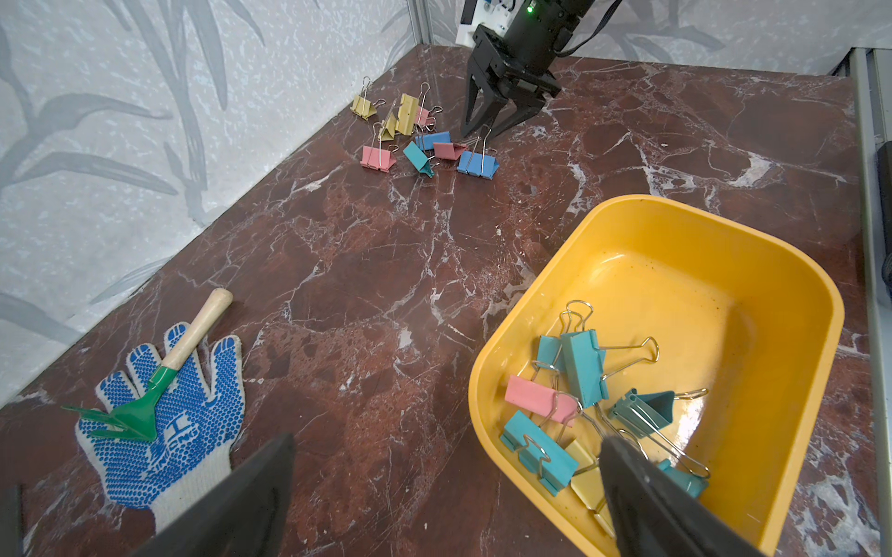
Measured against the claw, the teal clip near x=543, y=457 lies right.
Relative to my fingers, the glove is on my left.
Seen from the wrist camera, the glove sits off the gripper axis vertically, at 177 millimeters down.
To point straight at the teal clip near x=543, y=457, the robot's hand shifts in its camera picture down.
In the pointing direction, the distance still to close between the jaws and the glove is 106 millimeters.
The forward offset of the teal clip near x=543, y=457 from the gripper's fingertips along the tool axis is 76 millimeters.
